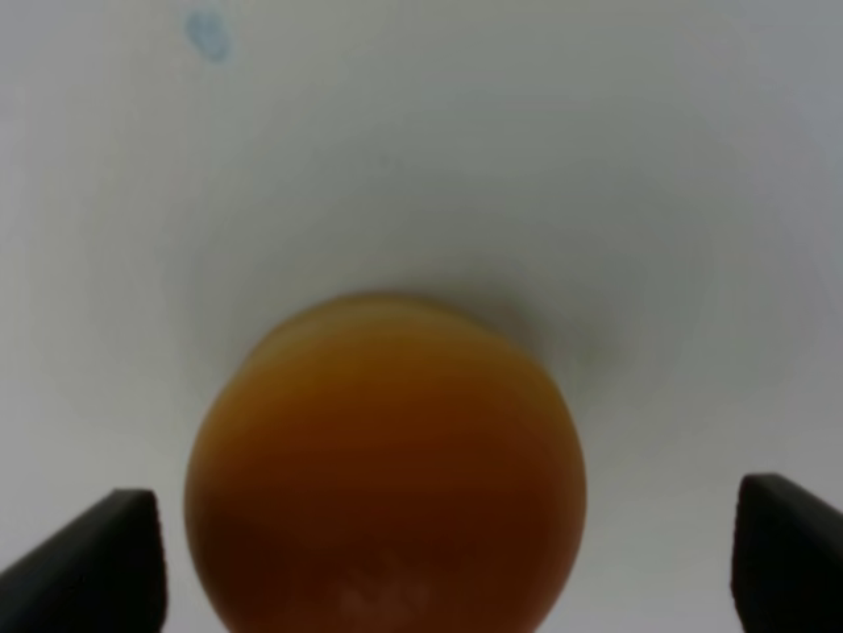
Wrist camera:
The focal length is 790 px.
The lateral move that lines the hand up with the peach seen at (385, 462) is 1.0 cm left.
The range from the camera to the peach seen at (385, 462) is 12.1 cm.
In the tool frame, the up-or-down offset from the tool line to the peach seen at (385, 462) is 0.8 cm up.
